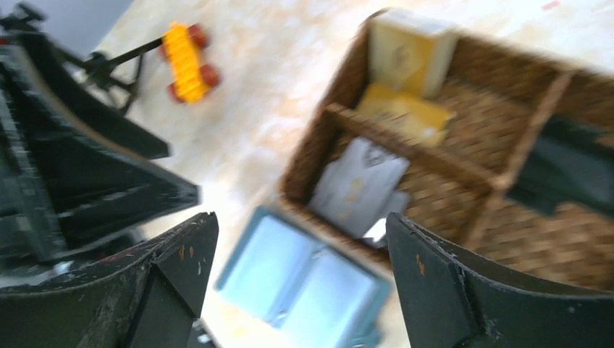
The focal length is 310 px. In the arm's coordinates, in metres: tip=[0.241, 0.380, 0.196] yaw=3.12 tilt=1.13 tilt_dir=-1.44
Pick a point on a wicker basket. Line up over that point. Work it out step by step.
Wicker basket: pixel (508, 87)
Spot straight below the gripper: (354, 235)
Error right in the picture: about 0.145 m
Error up in the picture: about 0.127 m
Picture right, in the arm's axes = (cos(yaw), sin(yaw)) = (cos(3.12), sin(3.12)) = (-1.000, 0.022)
Picture up, in the arm's axes = (-sin(yaw), cos(yaw)) = (-0.022, -1.000)
Move = error right * picture right + error up * picture up = 0.145 * (-1.000, 0.022) + 0.127 * (-0.022, -1.000) = (-0.148, -0.124) m
Goal = tip + move = (0.241, 0.380) + (-0.148, -0.124) = (0.093, 0.256) m
Distance to move = sqrt((-0.148)^2 + (-0.124)^2) = 0.193 m
Lined up already (within 0.02 m)? 0.193 >= 0.02, so no
